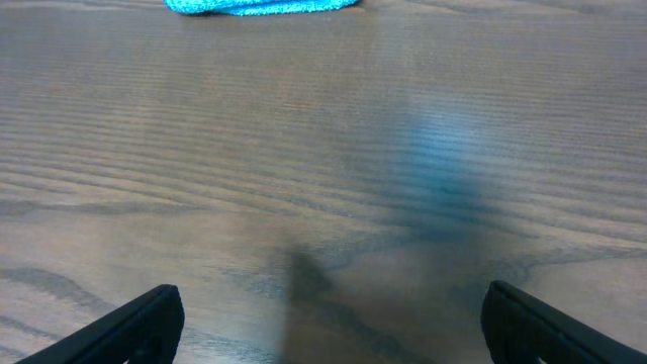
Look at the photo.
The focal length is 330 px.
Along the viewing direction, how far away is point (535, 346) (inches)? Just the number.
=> 2.8
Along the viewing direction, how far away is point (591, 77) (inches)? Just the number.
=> 8.5
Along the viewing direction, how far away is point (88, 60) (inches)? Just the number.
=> 10.6
